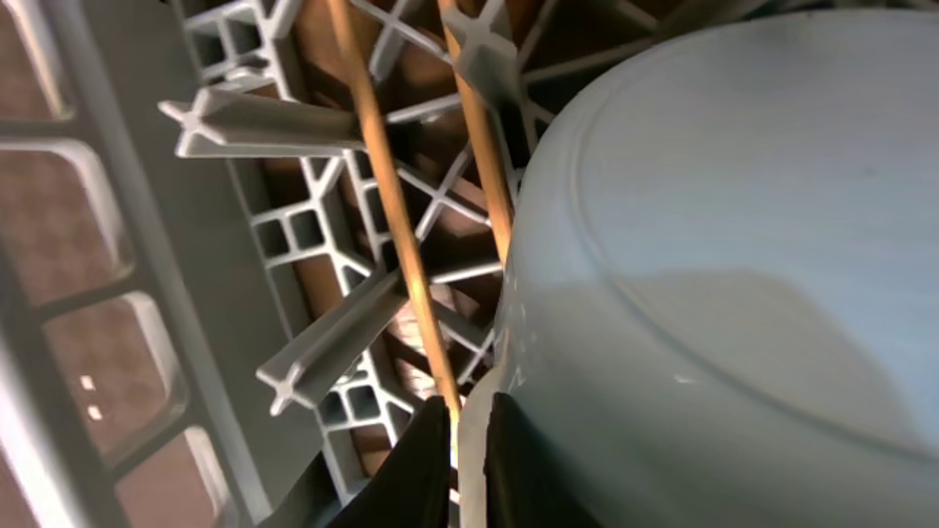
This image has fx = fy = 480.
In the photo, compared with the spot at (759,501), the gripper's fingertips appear higher.
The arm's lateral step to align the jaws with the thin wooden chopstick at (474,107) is 2 mm to the right.
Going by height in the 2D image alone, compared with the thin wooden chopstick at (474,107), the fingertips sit lower.
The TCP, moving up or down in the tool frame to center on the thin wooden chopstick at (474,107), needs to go 55 mm up.
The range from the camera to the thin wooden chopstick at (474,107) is 133 mm.
